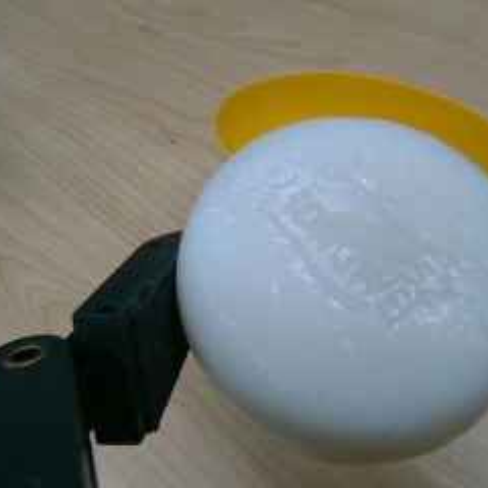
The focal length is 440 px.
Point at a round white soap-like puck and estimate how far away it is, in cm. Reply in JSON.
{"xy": [356, 283], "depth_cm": 7.1}
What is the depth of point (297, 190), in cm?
7.8
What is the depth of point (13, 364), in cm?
6.1
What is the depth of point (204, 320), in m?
0.072
